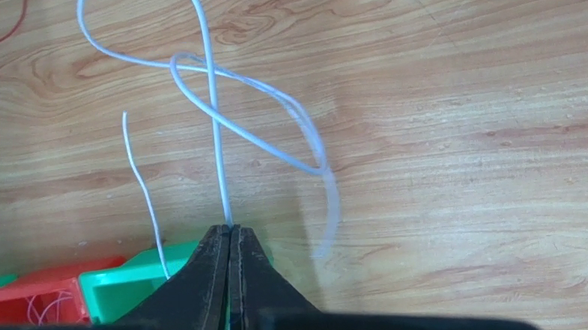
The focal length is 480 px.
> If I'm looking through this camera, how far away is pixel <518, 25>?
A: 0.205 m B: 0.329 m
B
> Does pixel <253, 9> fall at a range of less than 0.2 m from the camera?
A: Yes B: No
B
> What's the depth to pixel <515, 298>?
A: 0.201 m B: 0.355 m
B
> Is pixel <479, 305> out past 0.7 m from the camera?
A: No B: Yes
A
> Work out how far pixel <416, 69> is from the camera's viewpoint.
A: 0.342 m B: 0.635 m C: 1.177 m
A
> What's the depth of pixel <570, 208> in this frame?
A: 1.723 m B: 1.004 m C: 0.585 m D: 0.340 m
D
